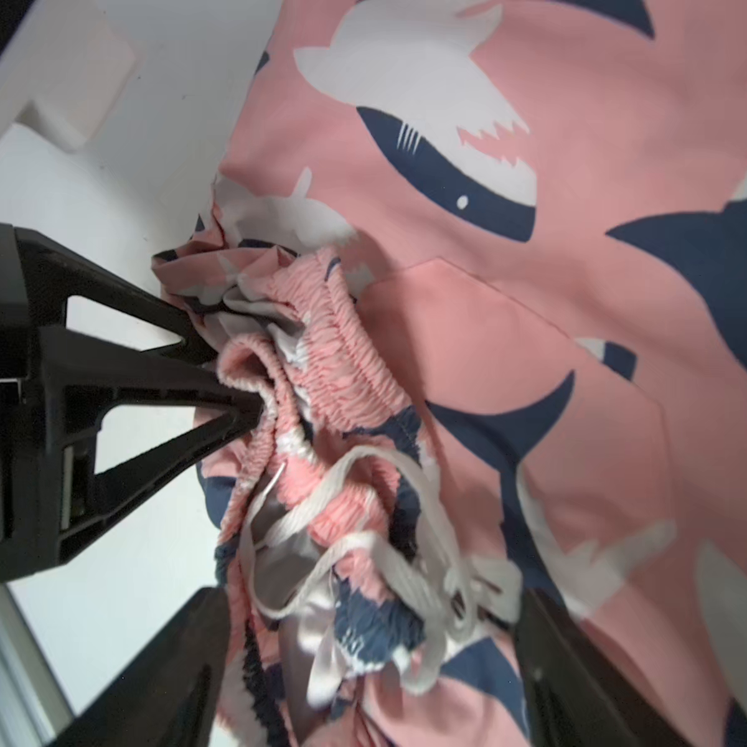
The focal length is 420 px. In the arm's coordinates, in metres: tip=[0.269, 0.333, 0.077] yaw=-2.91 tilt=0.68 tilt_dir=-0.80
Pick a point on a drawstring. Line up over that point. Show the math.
Drawstring: pixel (447, 584)
Where the gripper would land: (422, 551)
Offset right in the image ≈ 0.008 m
Offset up in the image ≈ -0.009 m
Image right, in the arm's axes = (cos(yaw), sin(yaw)) = (cos(-2.91), sin(-2.91)) = (-0.973, -0.230)
Image up, in the arm's axes = (-sin(yaw), cos(yaw)) = (0.230, -0.973)
Move = offset right × image right + offset up × image up = 0.008 × (-0.973, -0.230) + (-0.009) × (0.230, -0.973) = (-0.010, 0.007) m
Goal = tip + move = (0.269, 0.333) + (-0.010, 0.007) = (0.259, 0.340) m
Distance to move = √((-0.010)² + 0.007²) = 0.012 m
Lined up before moving (within 0.02 m)? 0.012 < 0.02, so yes
